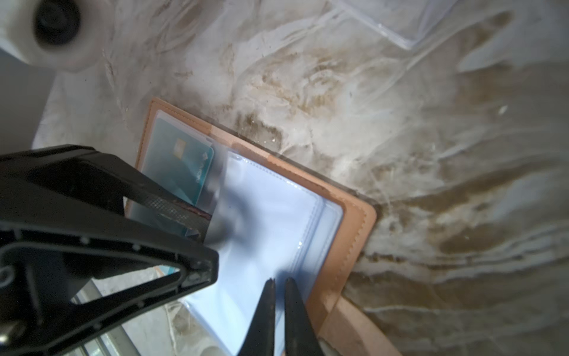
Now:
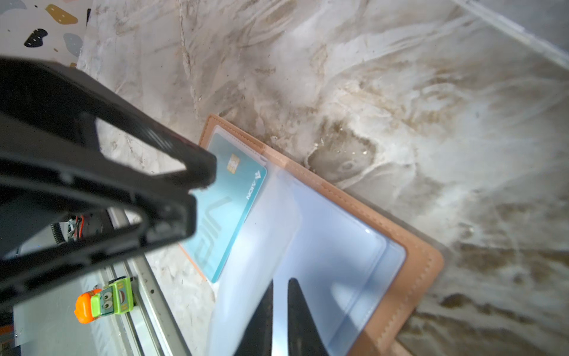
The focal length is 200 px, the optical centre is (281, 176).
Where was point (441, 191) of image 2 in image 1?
[333, 164]
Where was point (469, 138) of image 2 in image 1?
[347, 115]
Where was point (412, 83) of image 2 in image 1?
[302, 72]
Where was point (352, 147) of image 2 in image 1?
[263, 137]
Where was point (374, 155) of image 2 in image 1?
[281, 141]
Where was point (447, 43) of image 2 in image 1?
[323, 34]
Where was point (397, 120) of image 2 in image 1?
[295, 106]
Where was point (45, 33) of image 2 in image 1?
out of view
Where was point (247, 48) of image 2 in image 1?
[164, 53]
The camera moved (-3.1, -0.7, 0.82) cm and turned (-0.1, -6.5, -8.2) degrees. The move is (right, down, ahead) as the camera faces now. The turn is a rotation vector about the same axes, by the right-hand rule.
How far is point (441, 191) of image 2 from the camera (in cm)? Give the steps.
Same point in image 1: (333, 164)
Lens distortion: small
Without the rotation = (333, 164) rotated by (0.1, 6.5, 8.2) degrees = (359, 173)
Shift in x = 359 − 441 = -82 px
Pixels from centre = 359 − 281 = 78 px
Depth = (focal length × move right − pixels from centre × move ahead) / shift = (200 × (-3.1) − 78 × 0.82) / (-82) = (-620 − 63.96) / (-82) = -683.96 / (-82) = 8.3 cm
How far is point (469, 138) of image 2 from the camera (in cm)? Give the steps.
Same point in image 1: (347, 115)
Lens distortion: small
Without the rotation = (347, 115) rotated by (0.1, 6.5, 8.2) degrees = (382, 124)
Shift in x = 382 − 469 = -87 px
Pixels from centre = 382 − 281 = 101 px
Depth = (focal length × move right − pixels from centre × move ahead) / shift = (200 × (-3.1) − 101 × 0.82) / (-87) = (-620 − 82.82) / (-87) = -702.82 / (-87) = 8.1 cm
